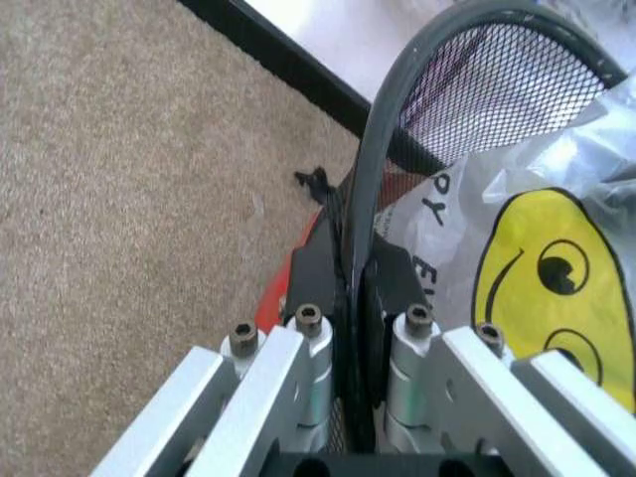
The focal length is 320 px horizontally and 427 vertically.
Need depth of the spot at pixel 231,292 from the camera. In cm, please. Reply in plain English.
The range from the camera to the spot at pixel 231,292 is 35.6 cm.

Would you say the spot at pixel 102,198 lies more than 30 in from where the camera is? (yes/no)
no

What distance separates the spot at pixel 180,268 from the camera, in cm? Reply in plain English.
The range from the camera to the spot at pixel 180,268 is 33.3 cm.

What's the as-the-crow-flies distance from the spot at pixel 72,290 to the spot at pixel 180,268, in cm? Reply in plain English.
The spot at pixel 180,268 lies at a distance from the spot at pixel 72,290 of about 9.2 cm.

